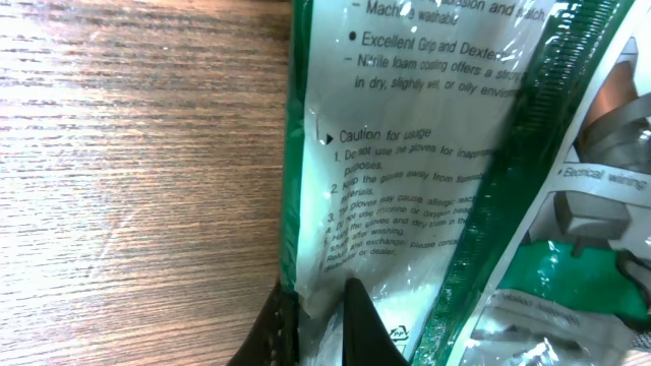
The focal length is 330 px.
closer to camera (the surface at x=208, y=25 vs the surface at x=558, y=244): The surface at x=208, y=25
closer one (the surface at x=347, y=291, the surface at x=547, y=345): The surface at x=347, y=291
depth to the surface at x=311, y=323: 6.9 cm
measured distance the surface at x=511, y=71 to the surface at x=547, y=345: 10.5 cm
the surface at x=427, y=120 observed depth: 7.6 cm
